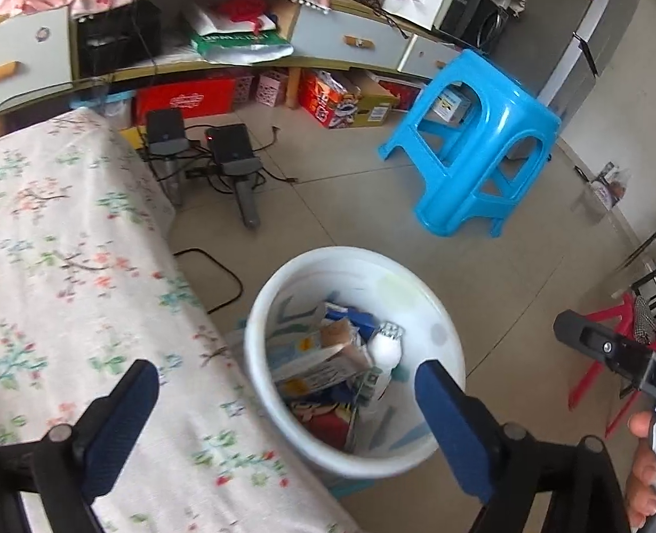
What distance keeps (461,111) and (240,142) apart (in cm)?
131.3

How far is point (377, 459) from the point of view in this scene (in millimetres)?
192

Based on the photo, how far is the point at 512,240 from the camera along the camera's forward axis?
1.042 metres

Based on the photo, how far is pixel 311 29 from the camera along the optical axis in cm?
72.3

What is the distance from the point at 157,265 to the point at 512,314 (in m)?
0.900

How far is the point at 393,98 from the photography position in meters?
1.057

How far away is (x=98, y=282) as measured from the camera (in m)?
0.177

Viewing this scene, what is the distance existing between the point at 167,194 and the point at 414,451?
24.70 inches

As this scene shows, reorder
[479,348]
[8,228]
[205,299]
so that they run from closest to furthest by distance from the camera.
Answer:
[8,228], [205,299], [479,348]

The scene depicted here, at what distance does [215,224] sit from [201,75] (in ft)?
1.529

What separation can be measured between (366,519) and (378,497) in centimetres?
4.5

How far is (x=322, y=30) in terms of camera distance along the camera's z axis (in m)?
0.740

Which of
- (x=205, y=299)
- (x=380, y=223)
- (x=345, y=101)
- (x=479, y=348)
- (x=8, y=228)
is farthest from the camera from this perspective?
(x=345, y=101)

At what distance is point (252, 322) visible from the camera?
0.704 ft

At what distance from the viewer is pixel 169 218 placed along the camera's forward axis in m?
0.442

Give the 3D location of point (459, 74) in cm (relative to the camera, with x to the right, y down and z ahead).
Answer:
(36.7, -50.8, 71.8)

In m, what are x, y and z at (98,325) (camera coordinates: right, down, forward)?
(-0.139, 0.036, 0.163)

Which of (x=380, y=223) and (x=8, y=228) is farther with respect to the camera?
(x=380, y=223)

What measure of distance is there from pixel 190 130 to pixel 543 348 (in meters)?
1.173

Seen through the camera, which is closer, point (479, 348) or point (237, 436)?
point (237, 436)

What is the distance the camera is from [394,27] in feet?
2.768

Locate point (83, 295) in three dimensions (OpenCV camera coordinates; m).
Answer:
(-0.156, 0.018, 0.168)

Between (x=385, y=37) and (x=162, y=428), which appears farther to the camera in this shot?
(x=385, y=37)
